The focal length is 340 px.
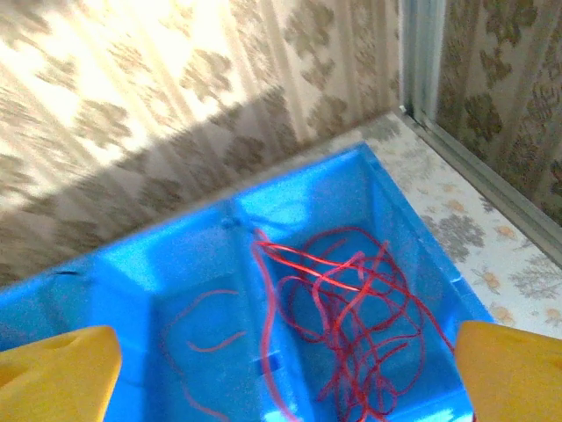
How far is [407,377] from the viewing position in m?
0.31

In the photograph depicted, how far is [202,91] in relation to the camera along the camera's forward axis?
435 mm

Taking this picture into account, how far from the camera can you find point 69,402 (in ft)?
0.24

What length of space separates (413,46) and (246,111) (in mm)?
246

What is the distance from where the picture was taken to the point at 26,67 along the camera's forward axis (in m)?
0.35

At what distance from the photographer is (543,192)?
403 millimetres

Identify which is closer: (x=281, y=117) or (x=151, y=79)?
(x=151, y=79)

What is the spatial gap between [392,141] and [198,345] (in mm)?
373

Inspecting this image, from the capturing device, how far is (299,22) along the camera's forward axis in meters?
0.42

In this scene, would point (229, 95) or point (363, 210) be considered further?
point (229, 95)

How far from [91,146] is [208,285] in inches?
9.10

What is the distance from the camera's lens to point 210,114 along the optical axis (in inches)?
18.16

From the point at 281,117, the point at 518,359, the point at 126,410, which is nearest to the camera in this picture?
the point at 518,359

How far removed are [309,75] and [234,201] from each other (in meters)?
0.23

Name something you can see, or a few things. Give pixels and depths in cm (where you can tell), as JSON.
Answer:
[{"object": "red cables", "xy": [351, 303]}, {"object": "blue bin", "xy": [133, 265], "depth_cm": 37.0}]

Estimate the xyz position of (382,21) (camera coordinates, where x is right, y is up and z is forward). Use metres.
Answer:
(0.131, 0.251, 0.452)

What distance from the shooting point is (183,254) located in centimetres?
37.7

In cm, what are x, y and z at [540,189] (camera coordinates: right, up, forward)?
(30.8, 2.6, 40.7)
